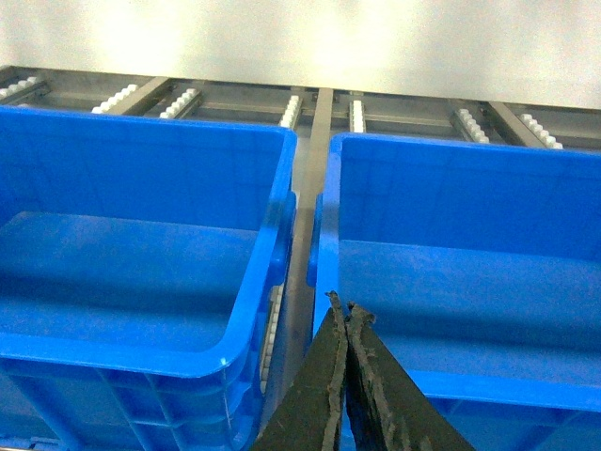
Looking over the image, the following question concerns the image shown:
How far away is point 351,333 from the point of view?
87 millimetres

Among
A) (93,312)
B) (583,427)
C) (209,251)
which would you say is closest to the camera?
(583,427)

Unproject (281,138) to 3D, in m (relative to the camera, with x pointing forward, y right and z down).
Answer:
(0.447, -0.022, -0.103)

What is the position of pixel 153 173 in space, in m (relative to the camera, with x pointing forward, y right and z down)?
(0.495, -0.192, -0.068)

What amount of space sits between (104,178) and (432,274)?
45.4 centimetres

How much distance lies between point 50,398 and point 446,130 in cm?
106.4

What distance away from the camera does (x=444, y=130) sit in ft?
3.467

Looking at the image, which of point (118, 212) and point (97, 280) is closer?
point (97, 280)

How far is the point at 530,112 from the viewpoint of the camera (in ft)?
3.382

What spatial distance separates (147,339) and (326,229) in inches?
9.50

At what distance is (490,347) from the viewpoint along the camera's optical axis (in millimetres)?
412

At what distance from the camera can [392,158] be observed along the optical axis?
45.0 cm

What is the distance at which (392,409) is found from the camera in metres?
0.065

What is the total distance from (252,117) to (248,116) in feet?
0.036

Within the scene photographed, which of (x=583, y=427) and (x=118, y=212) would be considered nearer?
(x=583, y=427)

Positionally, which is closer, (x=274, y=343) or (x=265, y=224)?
(x=265, y=224)

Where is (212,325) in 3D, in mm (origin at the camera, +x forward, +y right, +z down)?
(419, -99, 112)

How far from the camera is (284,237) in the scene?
32.1 cm

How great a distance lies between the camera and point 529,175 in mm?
448

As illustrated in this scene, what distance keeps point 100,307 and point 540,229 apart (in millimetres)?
562

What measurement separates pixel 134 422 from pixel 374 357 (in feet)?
0.783

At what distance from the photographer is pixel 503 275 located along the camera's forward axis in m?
0.491

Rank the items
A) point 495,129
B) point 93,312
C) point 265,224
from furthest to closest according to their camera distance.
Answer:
point 495,129 > point 93,312 > point 265,224
